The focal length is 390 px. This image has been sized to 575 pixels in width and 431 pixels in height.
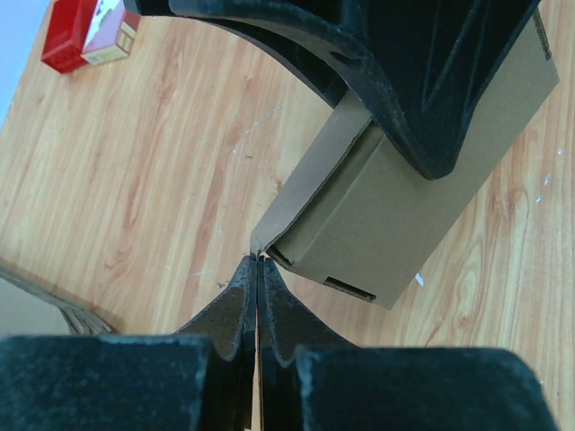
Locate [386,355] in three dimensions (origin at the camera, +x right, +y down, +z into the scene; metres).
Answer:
(0.008, 0.012, 0.034)

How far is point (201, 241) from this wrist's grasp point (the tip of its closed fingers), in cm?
17.1

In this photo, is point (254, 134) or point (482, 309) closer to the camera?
point (482, 309)

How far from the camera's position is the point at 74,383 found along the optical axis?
3.0cm

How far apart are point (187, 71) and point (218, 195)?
5.84 inches

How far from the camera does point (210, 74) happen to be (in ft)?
1.187

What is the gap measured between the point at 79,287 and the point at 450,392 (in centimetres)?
39.8

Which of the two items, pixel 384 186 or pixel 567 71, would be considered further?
pixel 567 71

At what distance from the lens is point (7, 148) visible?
0.515m

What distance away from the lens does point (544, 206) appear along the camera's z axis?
212mm

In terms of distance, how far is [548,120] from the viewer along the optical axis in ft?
0.730

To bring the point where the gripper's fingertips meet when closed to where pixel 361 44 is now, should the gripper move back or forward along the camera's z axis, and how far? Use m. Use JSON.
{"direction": "back", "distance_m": 0.061}

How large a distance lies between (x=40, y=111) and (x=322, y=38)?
549 mm

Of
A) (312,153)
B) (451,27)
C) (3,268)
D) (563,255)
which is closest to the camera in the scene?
(451,27)

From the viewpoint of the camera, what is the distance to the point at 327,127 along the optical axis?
5.75 inches

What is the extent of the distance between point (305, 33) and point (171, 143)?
0.303 meters

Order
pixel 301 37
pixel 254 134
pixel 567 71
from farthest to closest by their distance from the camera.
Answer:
pixel 254 134 → pixel 567 71 → pixel 301 37

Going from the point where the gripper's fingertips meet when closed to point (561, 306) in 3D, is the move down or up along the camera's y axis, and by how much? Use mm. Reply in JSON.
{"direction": "down", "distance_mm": 26}

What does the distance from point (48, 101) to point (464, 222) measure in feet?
1.717

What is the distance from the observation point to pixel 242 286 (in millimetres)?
108

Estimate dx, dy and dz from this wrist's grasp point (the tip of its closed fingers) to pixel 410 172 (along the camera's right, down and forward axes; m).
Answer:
(0.058, -0.035, 0.002)

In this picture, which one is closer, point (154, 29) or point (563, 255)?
point (563, 255)

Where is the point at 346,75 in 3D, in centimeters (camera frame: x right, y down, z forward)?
(1.6, -3.8, 10.6)

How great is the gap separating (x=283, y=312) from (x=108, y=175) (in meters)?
0.359

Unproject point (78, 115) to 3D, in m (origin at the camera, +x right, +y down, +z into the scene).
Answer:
(-0.252, -0.121, 0.452)

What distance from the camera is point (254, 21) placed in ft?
0.237

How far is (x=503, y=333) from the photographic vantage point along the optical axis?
0.203 meters
